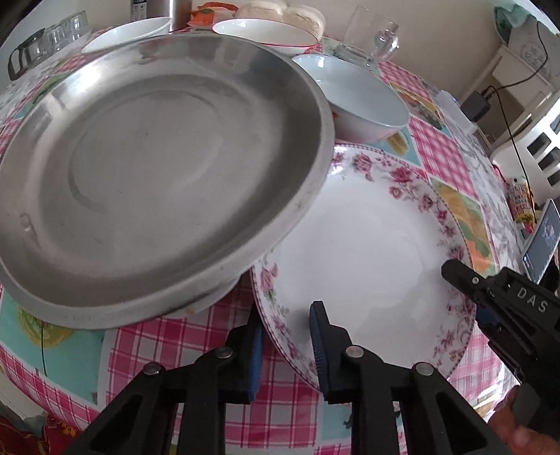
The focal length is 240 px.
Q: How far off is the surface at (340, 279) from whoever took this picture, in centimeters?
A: 13.9 cm.
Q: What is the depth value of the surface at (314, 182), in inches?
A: 3.9 in.
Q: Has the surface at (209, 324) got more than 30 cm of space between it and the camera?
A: No.
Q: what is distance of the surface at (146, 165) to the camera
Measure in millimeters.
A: 119 mm.
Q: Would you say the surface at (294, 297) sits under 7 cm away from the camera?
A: No.
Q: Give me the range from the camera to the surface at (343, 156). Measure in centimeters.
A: 16.1 cm.
